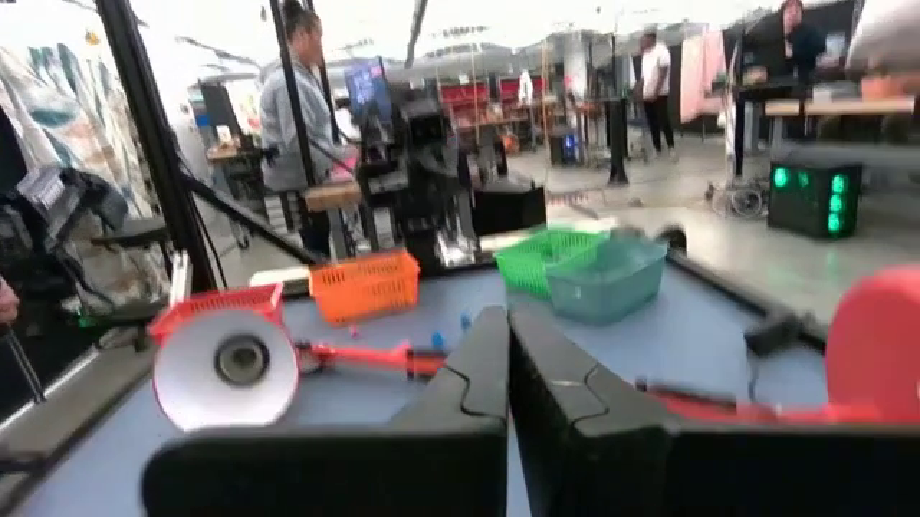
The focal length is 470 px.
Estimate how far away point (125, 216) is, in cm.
308.6
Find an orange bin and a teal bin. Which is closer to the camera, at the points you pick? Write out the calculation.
Orange bin: at (365, 286), depth ≈ 63.6 cm
Teal bin: at (605, 285), depth ≈ 52.5 cm
Compare the depths: 52.5 < 63.6
Closer: teal bin
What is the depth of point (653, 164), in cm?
548.6
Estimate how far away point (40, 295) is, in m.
0.73
